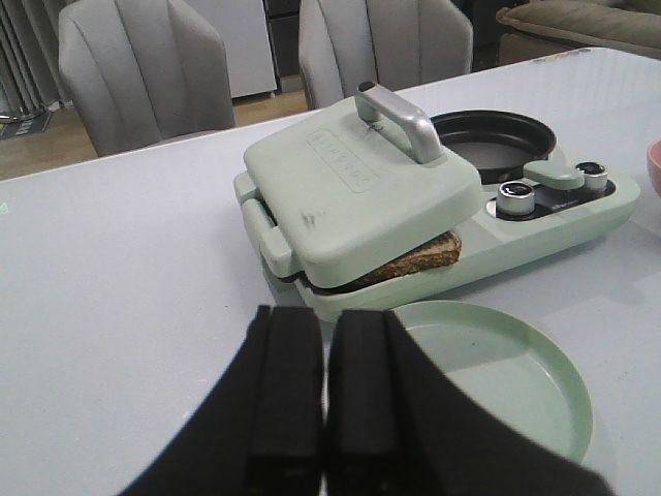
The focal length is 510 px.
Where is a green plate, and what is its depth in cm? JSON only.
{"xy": [516, 383], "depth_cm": 37.9}
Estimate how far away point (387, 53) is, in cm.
142.6
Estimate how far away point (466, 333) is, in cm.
42.7
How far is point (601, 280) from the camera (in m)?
0.473
